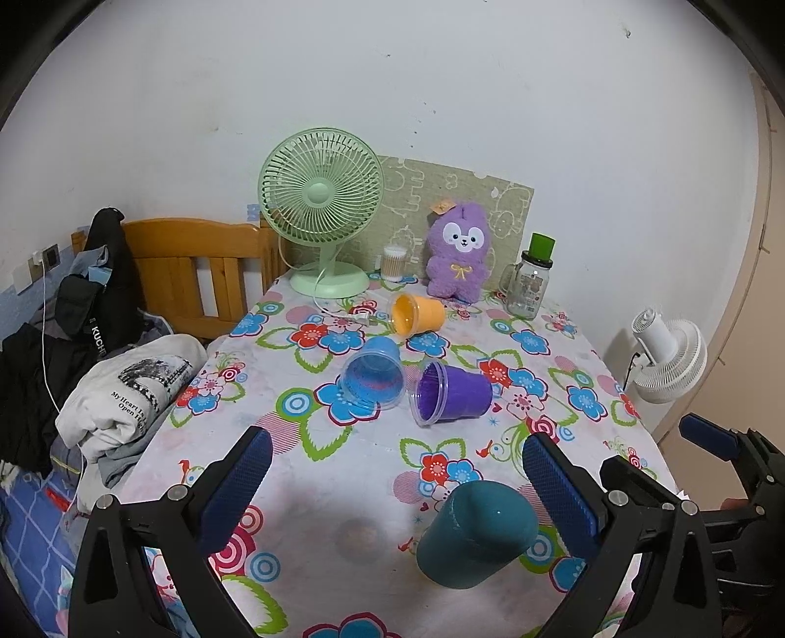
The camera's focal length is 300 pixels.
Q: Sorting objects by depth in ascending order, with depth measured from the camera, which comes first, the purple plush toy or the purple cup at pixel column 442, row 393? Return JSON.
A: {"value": "the purple cup"}
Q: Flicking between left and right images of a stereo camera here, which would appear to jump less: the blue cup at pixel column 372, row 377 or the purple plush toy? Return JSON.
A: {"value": "the purple plush toy"}
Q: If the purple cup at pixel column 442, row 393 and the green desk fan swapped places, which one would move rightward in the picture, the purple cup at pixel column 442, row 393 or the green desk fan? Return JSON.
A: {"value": "the green desk fan"}
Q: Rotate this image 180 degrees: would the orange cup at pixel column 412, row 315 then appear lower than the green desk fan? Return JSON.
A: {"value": "no"}
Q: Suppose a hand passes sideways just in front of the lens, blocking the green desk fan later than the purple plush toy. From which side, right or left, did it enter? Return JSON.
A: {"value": "right"}
